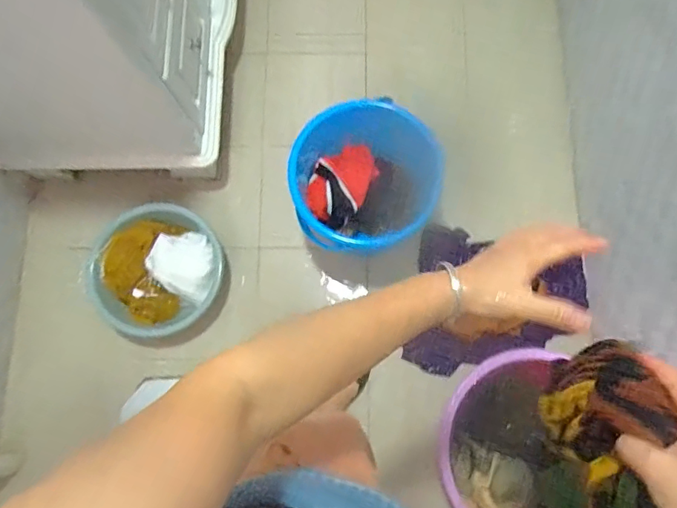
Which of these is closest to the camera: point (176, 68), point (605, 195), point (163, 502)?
point (163, 502)

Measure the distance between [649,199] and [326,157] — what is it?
695 millimetres

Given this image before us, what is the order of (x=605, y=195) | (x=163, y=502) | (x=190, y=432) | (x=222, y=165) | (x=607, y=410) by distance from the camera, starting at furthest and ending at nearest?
(x=222, y=165), (x=605, y=195), (x=607, y=410), (x=190, y=432), (x=163, y=502)

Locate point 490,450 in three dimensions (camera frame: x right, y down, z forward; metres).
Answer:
(0.320, 0.413, 0.987)

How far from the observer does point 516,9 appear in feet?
4.353

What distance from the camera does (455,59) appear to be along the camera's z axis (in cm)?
138.2

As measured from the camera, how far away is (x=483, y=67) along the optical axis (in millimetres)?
1376

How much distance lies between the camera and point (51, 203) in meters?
1.237

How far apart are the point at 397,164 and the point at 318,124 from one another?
206mm

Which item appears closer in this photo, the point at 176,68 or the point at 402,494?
the point at 176,68

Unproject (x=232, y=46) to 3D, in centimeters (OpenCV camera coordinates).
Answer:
(-28.4, -55.9, 131.0)

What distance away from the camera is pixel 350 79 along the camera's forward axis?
4.408ft

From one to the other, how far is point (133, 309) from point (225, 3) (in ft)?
2.557

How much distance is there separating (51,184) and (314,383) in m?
1.154

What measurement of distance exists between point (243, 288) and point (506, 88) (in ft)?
3.105

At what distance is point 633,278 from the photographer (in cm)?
99.1

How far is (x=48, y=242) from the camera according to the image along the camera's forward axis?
1.256 meters

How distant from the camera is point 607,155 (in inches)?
43.51

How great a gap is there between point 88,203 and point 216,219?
0.343 metres

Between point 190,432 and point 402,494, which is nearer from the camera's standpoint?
point 190,432

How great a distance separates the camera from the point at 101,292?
1169 millimetres

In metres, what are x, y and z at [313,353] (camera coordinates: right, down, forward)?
(-0.017, 0.071, 0.341)

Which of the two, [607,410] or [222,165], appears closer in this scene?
[607,410]
